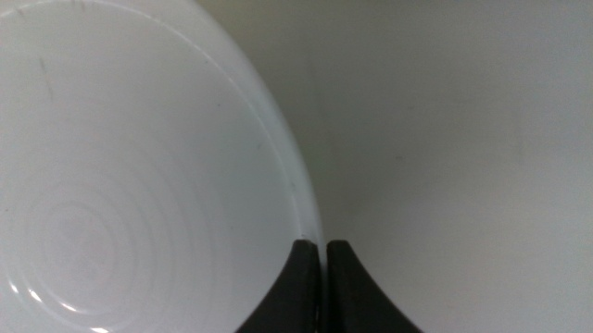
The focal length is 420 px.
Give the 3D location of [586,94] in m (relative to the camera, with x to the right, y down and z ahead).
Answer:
(0.088, -0.021, 0.127)

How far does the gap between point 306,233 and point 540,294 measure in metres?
0.082

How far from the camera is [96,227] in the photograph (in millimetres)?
136

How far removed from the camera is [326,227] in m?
0.151

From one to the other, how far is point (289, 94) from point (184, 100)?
0.118 feet

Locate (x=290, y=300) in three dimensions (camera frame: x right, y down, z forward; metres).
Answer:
(-0.001, 0.027, 0.085)

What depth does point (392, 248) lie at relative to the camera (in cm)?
14.8

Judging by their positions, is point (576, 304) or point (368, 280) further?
point (576, 304)

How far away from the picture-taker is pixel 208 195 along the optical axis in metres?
0.129

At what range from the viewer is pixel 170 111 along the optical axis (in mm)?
125

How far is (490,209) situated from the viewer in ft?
0.455

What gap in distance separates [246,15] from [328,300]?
0.305ft

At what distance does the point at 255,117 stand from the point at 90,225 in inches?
2.55

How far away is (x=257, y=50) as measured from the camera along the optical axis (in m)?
0.141

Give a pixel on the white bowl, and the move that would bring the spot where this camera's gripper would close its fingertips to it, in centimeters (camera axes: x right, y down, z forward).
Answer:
(139, 176), offset (-5.5, -2.8, 1.2)

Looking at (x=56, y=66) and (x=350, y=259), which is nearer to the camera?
(x=350, y=259)

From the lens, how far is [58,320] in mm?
144
